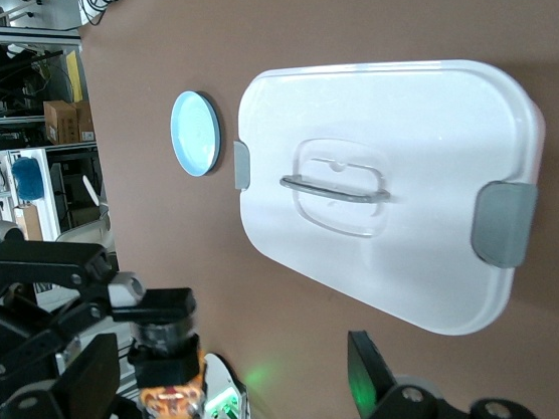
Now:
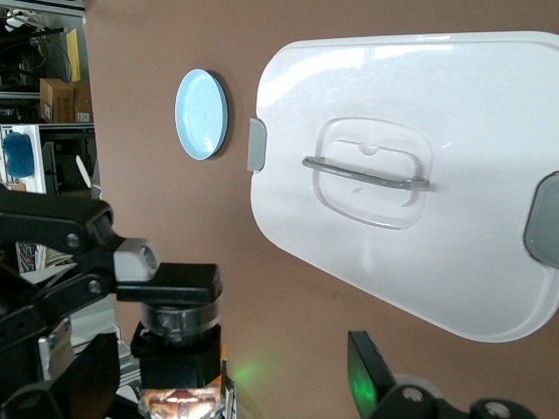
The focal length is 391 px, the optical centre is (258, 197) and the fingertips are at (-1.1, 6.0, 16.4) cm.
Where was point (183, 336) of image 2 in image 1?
[167, 346]
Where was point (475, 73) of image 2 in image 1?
[418, 97]
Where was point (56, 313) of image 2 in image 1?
[68, 334]
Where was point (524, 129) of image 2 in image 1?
[462, 145]
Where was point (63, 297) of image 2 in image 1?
[73, 322]
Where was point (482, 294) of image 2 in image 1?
[443, 293]
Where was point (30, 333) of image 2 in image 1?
[49, 350]
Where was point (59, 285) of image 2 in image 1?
[69, 313]
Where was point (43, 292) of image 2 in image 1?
[57, 319]
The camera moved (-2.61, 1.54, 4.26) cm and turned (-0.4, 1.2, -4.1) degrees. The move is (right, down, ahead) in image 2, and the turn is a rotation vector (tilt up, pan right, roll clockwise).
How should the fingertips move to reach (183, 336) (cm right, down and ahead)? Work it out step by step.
Match in image 1: (167, 346)
Lens distortion: small
With the camera's turn undone = (167, 346) rotated by (0.4, -1.2, 4.1) degrees = (148, 336)
Disparity in x = 148 - 183 = -35 px
Pixels from centre = 148 - 258 = -110 px
Depth = (focal length * move right - pixels from centre * move ahead) / disparity = (391 * (-2.61) - (-110) * 4.26) / (-35) = (-1020.51 - (-468.6)) / (-35) = -551.91 / (-35) = 15.8 cm
Right of the camera = (x - centre x) * depth / focal length = (183 - 258) * 15.8 / 391 = -3.0 cm
Down from the camera = (y - centre y) * depth / focal length = (336 - 197) * 15.8 / 391 = 5.6 cm
Offset = (right, down, depth) - fingertips = (-3.0, 5.6, 15.8) - (-1.1, 6.0, 16.4) = (-1.9, -0.4, -0.6) cm
Is that point where the fingertips would close? yes
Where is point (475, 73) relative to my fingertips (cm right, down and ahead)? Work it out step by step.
Match in image 1: (418, 97)
Lens distortion: small
With the camera's turn undone = (418, 97) rotated by (0.4, -1.2, 4.1) degrees = (416, 106)
Disparity in x = 416 - 475 = -59 px
Pixels from centre = 416 - 258 = 158 px
Depth = (focal length * move right - pixels from centre * move ahead) / disparity = (391 * (-2.61) - 158 * 4.26) / (-59) = (-1020.51 - 673.08) / (-59) = -1693.59 / (-59) = 28.7 cm
Right of the camera ~ 16.1 cm
Down from the camera ~ -9.2 cm
Offset = (right, down, depth) - fingertips = (16.1, -9.2, 28.7) - (-1.1, 6.0, 16.4) = (17.2, -15.2, 12.3) cm
Is that point where the fingertips would close? no
